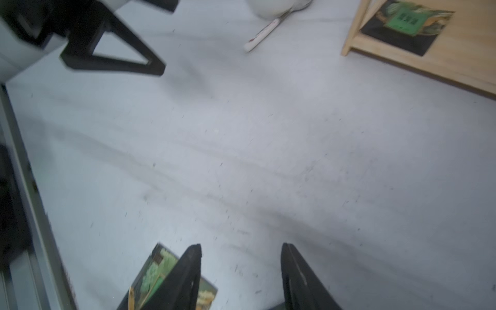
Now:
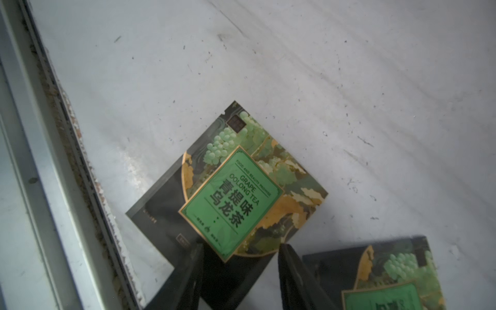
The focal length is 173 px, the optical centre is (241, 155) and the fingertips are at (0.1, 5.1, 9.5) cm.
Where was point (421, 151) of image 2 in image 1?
[287, 222]
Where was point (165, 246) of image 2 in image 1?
out of view
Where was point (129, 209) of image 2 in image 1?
out of view
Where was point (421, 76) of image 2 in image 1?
[278, 163]
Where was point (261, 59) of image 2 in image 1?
[170, 201]
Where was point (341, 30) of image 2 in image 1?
[218, 157]
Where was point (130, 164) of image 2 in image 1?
out of view
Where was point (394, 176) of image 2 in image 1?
[269, 251]
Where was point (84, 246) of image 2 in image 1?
out of view
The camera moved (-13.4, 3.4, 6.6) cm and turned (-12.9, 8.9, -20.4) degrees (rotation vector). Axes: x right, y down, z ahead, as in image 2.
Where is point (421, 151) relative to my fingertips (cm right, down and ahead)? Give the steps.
Same point in image 1: (287, 222)
Lens distortion: small
Corrected for the turn = (287, 222) rotated by (12.9, -8.9, 20.4) degrees = (240, 186)
Shift in x = 240 - 421 = -181 px
Pixels from centre = 240 - 241 = -1 px
Depth = (focal length * move right - pixels from centre * move ahead) / shift = (173 * (-13.4) - (-1) * 6.6) / (-181) = (-2318.2 - (-6.6)) / (-181) = -2311.6 / (-181) = 12.8 cm
Right of the camera = (x - centre x) * depth / focal length = (421 - 241) * 12.8 / 173 = 13.3 cm
Down from the camera = (y - centre y) * depth / focal length = (151 - 155) * 12.8 / 173 = -0.3 cm
From the fingertips = (right, down, depth) - fingertips = (13.3, -0.3, 12.8) - (0.1, 5.1, 9.5) = (13.2, -5.4, 3.3) cm
If I closed now, would that point be between the fingertips? no
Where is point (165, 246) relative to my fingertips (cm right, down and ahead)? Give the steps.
Same point in image 1: out of view, so can't triangulate
Depth by eye ~ 9.5 cm
Right of the camera ~ -4.1 cm
Down from the camera ~ 4.7 cm
From the fingertips = (right, down, depth) - fingertips = (-4.1, 4.7, 9.5) - (0.1, 5.1, 9.5) = (-4.2, -0.4, 0.0) cm
If I closed now, would that point be between the fingertips? maybe
